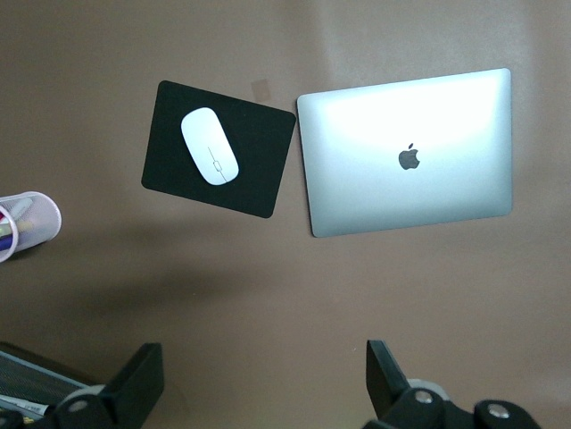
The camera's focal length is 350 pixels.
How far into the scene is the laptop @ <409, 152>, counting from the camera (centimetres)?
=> Roughly 50.3 centimetres from the viewpoint.
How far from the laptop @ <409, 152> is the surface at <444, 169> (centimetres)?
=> Close to 5.9 centimetres.
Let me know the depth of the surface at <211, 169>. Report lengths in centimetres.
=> 49.8 centimetres or so.
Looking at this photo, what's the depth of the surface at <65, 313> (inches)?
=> About 22.5 inches.
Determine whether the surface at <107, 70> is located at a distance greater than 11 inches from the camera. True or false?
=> true
